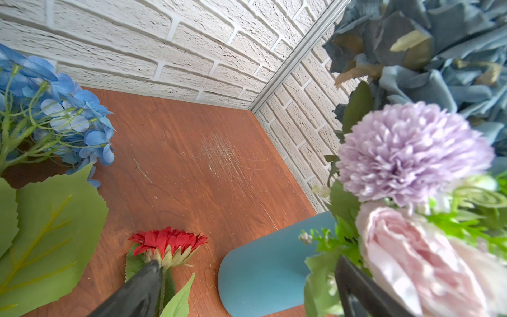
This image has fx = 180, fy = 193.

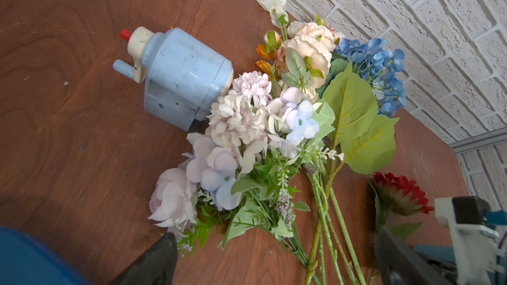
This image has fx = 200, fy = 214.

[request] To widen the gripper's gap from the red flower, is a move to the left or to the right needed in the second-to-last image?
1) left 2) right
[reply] 2
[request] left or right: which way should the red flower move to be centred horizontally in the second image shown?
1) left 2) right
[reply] 1
